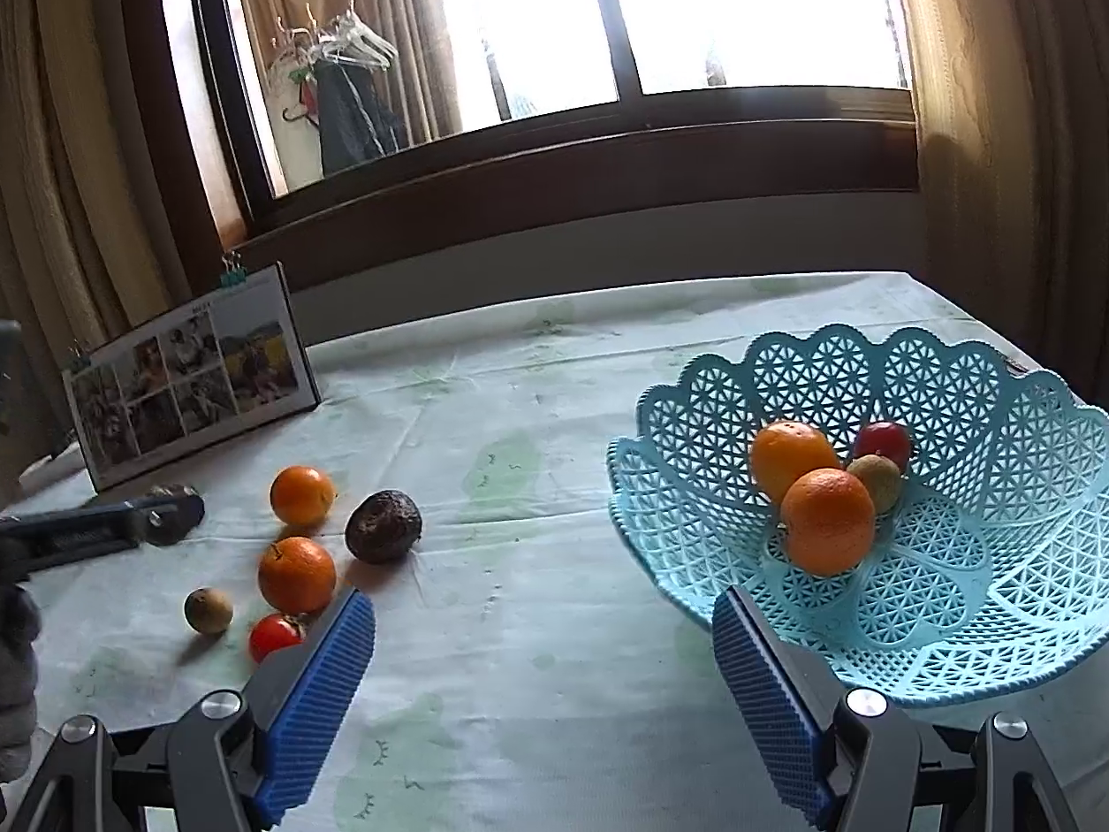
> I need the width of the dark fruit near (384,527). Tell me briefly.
Around 4.0 cm across.
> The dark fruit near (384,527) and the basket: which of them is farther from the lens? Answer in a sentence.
The dark fruit is further.
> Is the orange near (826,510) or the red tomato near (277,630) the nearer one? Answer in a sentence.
The orange is closer to the camera.
